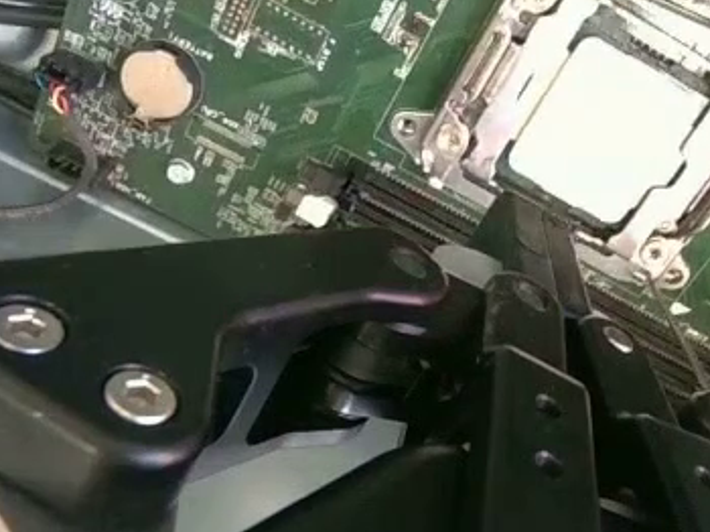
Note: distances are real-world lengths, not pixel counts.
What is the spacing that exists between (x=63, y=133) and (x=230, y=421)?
0.18m

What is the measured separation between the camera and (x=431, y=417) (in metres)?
0.11

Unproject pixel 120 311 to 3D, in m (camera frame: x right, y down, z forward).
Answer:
(-0.022, 0.004, 0.082)

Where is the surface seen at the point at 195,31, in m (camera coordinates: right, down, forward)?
(-0.043, -0.065, 0.233)

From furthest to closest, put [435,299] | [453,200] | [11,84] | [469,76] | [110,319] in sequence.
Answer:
1. [11,84]
2. [453,200]
3. [469,76]
4. [435,299]
5. [110,319]

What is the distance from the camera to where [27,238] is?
22.9 cm

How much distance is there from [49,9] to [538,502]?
22.5 cm

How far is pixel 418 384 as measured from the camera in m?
0.11

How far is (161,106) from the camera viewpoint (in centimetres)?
23.9

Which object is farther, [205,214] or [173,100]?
[205,214]

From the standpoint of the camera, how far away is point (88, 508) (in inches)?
2.77

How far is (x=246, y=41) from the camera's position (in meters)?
0.23

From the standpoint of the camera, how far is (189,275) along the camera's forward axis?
3.58 inches

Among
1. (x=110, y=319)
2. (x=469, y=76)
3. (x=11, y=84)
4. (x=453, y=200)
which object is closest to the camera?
(x=110, y=319)

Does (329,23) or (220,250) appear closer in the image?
(220,250)

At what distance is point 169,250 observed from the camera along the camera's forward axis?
0.306 ft

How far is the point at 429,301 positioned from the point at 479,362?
0.01 m

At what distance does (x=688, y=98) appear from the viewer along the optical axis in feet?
0.69

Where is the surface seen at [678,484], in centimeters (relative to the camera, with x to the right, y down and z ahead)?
(3.6, 2.4, 8.5)

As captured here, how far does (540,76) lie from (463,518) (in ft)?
0.54

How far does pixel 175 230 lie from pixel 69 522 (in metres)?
0.20

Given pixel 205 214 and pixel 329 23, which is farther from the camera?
pixel 205 214

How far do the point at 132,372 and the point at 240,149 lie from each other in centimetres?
17.8
